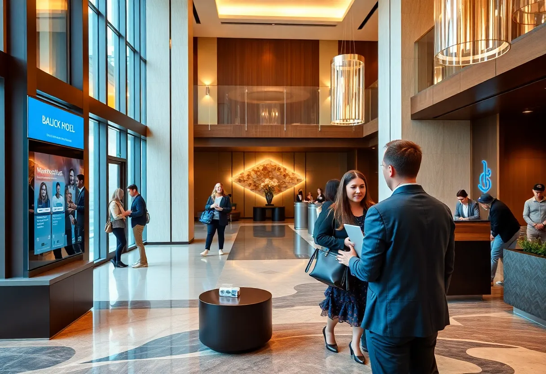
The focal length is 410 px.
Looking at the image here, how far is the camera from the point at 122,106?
1002 cm

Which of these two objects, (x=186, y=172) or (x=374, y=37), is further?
(x=374, y=37)

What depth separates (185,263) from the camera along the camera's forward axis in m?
8.51

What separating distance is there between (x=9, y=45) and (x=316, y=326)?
14.6 feet

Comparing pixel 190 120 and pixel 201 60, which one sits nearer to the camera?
pixel 190 120

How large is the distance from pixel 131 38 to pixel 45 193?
25.1ft

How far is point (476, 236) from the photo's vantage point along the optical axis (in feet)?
18.3

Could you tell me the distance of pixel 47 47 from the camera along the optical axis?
5.55 m

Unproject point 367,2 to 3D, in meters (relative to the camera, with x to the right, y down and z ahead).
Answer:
(3.29, -6.44, 14.23)

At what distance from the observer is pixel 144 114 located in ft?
37.7

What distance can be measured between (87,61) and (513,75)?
6.41 metres

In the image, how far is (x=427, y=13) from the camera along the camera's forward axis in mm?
9719

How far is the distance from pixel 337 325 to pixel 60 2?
18.5ft

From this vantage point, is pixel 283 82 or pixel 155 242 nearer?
pixel 155 242

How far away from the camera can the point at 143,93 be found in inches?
449

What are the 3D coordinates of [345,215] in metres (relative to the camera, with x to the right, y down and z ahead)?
(0.60, 0.23, 3.35)

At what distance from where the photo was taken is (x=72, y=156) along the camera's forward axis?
5207 millimetres

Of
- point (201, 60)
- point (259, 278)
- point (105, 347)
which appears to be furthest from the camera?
point (201, 60)

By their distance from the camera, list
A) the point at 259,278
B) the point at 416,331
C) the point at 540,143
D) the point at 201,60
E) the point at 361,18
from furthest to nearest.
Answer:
the point at 201,60 → the point at 361,18 → the point at 540,143 → the point at 259,278 → the point at 416,331

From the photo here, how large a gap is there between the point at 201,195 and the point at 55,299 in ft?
54.3

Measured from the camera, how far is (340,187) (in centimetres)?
341

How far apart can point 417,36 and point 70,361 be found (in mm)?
9563

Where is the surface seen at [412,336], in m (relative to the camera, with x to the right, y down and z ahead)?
(0.64, 0.68, 1.87)
